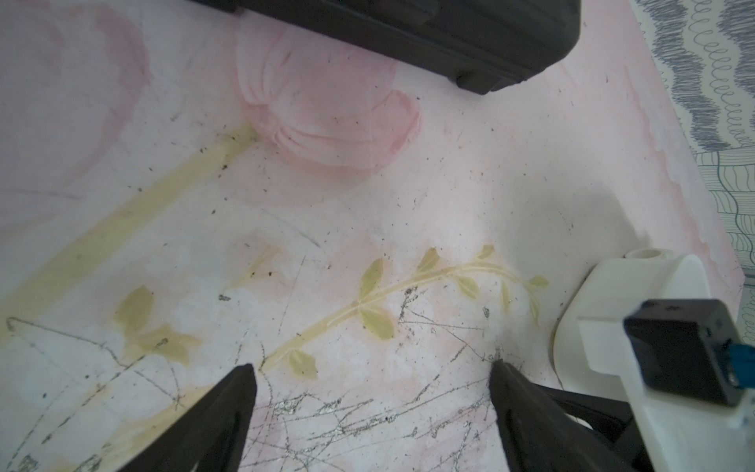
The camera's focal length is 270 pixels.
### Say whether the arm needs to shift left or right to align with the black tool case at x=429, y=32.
right

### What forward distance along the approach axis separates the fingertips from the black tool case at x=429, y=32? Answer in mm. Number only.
99

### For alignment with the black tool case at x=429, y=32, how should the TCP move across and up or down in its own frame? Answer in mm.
right: 29 / up: 111

